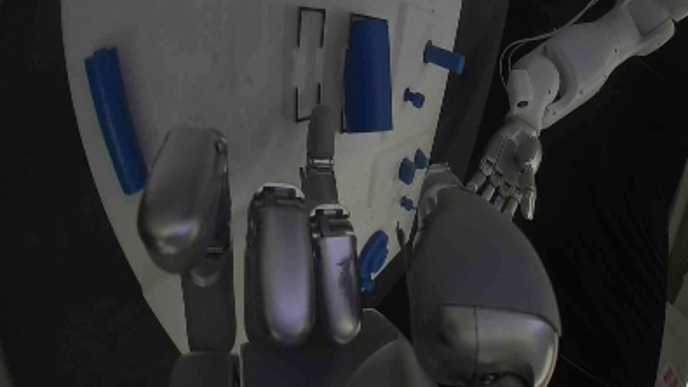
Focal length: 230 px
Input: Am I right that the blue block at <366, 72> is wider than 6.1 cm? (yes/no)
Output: no
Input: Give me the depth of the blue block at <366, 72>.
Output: 5.7 in
